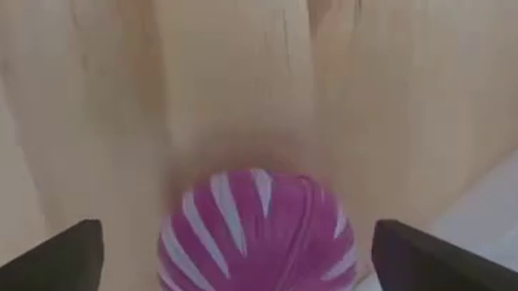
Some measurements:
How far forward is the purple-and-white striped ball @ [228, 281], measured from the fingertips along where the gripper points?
0.6 centimeters
